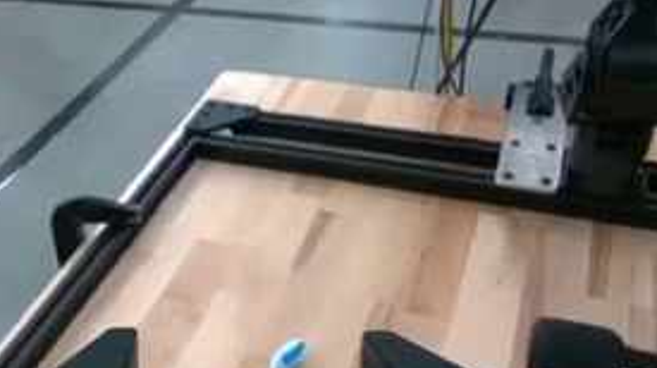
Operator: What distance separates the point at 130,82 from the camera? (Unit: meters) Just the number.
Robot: 2.70
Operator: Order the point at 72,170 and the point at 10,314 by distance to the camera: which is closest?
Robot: point at 10,314
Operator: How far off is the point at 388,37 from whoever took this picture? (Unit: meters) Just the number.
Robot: 2.94
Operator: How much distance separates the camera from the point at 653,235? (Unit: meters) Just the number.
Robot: 0.68
